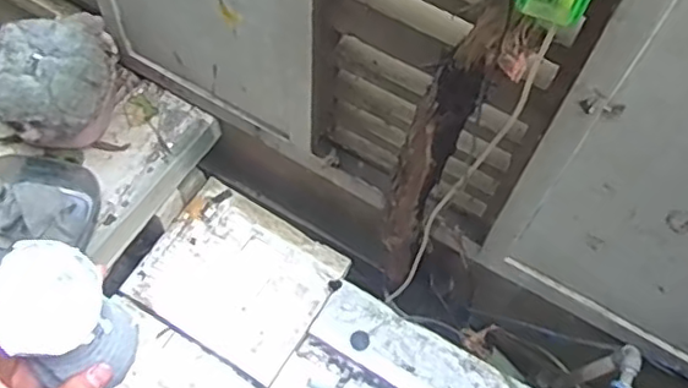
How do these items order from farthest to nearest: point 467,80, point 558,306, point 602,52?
point 558,306, point 467,80, point 602,52

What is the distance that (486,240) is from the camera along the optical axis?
1240mm

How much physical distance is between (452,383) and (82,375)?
3.356 feet

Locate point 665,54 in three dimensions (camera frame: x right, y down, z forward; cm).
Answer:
(34.3, -14.9, 74.6)

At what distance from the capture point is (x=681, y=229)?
0.959 meters

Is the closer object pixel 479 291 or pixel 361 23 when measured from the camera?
pixel 361 23

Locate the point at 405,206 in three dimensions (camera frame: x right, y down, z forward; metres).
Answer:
(0.101, 0.020, 1.138)

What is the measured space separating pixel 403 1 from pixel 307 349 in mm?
735

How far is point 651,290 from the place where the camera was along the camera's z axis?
1123 millimetres

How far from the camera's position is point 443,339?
1401 millimetres

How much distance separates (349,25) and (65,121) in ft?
1.750

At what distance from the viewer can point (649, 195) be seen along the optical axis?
948 mm

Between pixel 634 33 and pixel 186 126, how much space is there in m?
0.928

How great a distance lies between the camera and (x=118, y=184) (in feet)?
4.393

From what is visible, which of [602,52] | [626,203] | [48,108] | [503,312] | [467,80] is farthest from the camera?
[503,312]

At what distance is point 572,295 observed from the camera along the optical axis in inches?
49.66

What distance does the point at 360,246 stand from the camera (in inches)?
63.92

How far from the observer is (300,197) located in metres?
1.572

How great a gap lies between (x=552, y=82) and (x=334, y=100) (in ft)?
1.426

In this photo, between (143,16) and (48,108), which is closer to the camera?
(48,108)

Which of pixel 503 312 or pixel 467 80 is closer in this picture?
pixel 467 80

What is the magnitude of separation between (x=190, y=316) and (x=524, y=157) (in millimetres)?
747

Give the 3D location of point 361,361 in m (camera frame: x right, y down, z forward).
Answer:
(0.035, 0.333, 1.377)
